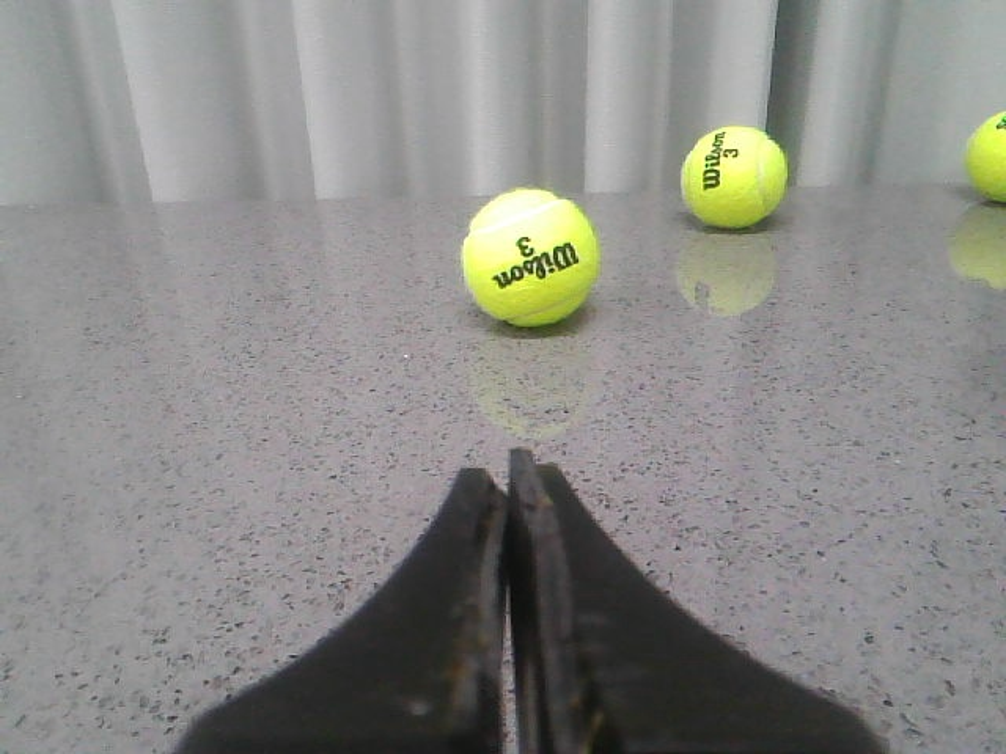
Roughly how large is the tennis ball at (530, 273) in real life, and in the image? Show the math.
True size ≈ 6.5 cm
Opposite edges: (530, 189), (530, 325)
Apparent size = 325 - 189 = 136 px
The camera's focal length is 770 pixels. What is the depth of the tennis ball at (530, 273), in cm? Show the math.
Depth = focal length · true size / apparent size = 770 · 6.5 / 136 = 36.8 cm
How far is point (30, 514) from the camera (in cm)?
26.3
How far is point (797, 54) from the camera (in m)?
0.614
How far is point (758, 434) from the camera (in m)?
0.285
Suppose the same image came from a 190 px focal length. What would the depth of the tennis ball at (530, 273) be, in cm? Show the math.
Depth = focal length · true size / apparent size = 190 · 6.5 / 136 = 9.1 cm
